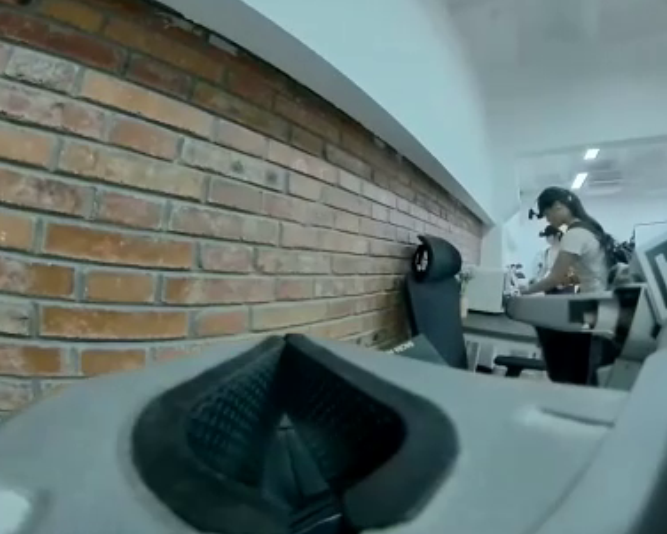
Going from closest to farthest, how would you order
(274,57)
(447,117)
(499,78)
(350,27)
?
(274,57) → (350,27) → (447,117) → (499,78)

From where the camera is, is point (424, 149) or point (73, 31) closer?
point (73, 31)

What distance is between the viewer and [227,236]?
1.491 feet

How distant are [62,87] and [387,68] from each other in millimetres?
741

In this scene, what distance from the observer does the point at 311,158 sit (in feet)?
1.971

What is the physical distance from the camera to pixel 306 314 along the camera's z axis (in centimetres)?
64.0

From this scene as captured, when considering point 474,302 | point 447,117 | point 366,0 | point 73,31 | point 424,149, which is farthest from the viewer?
point 474,302

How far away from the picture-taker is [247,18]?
0.979 ft

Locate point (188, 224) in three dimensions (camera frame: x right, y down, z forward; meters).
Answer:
(-0.236, -0.064, 0.393)

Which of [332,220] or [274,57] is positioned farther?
[332,220]

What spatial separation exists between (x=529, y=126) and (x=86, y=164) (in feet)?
10.299

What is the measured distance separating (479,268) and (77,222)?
68.43 inches

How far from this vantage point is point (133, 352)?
347mm

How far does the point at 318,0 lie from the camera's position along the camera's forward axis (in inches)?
15.17

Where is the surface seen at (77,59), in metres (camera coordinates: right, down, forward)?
(-0.361, -0.282, 0.198)

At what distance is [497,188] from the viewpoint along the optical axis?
232.6 cm

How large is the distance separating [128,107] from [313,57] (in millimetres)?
346

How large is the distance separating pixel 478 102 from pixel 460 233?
3.716ft

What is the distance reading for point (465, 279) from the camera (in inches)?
56.40

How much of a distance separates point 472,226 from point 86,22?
2.430 metres

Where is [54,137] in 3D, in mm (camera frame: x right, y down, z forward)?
(-368, -155, 209)

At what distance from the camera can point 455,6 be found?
57.44 inches

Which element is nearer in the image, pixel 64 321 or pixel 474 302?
pixel 64 321
